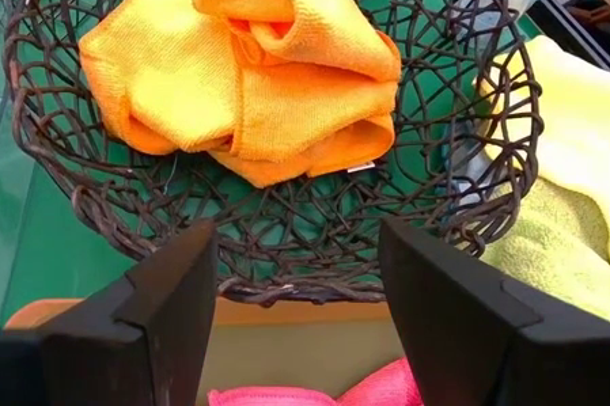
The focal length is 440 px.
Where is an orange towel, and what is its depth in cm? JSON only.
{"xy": [241, 65], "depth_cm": 26.2}
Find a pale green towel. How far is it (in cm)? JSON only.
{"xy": [549, 253], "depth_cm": 25.9}
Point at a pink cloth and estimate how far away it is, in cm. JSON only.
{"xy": [394, 384], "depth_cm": 27.1}
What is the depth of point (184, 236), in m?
0.092
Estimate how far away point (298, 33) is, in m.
0.236
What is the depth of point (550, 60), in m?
0.393
